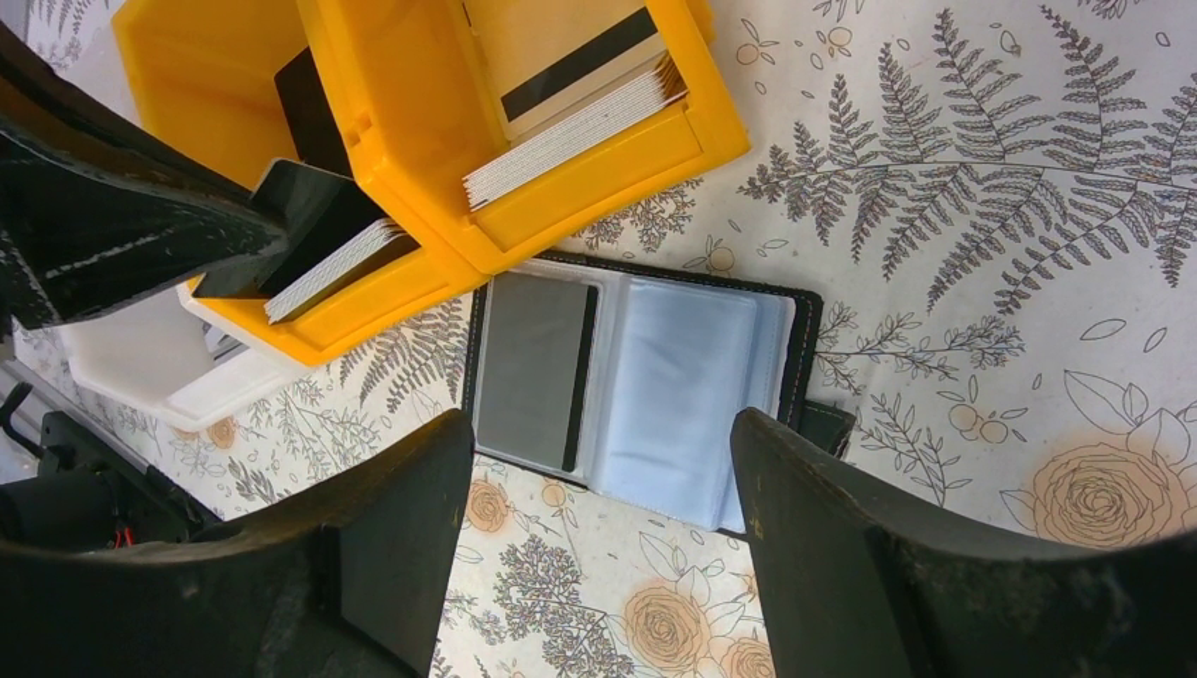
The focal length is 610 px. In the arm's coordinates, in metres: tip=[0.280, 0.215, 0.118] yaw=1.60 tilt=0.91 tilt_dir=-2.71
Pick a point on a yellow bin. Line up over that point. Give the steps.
Yellow bin: pixel (205, 50)
Going straight down, the gripper lands at: (719, 377)
Offset right in the picture: about -0.253 m
Offset up in the picture: about 0.158 m
Picture right, in the arm's axes = (cos(yaw), sin(yaw)) = (cos(1.60), sin(1.60)) = (-0.029, 1.000)
Picture up, in the arm's axes = (-sin(yaw), cos(yaw)) = (-1.000, -0.029)
Move = offset right * picture right + offset up * picture up = -0.253 * (-0.029, 1.000) + 0.158 * (-1.000, -0.029) = (-0.151, -0.258) m
Goal = tip + move = (0.280, 0.215) + (-0.151, -0.258) = (0.129, -0.043) m
Length of the move = sqrt((-0.151)^2 + (-0.258)^2) = 0.299 m
Lined up before the move (within 0.02 m)? 0.299 >= 0.02, so no
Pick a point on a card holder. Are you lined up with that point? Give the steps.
Card holder: pixel (696, 346)
Going straight down, the gripper lands at: (719, 377)
Offset right in the picture: about -0.010 m
Offset up in the picture: about 0.012 m
Picture right, in the arm's axes = (cos(yaw), sin(yaw)) = (cos(1.60), sin(1.60)) = (-0.029, 1.000)
Picture up, in the arm's axes = (-sin(yaw), cos(yaw)) = (-1.000, -0.029)
Move = offset right * picture right + offset up * picture up = -0.010 * (-0.029, 1.000) + 0.012 * (-1.000, -0.029) = (-0.012, -0.010) m
Goal = tip + move = (0.280, 0.215) + (-0.012, -0.010) = (0.268, 0.205) m
Length of the move = sqrt((-0.012)^2 + (-0.010)^2) = 0.016 m
Lined up (within 0.02 m)? 0.016 < 0.02, so yes
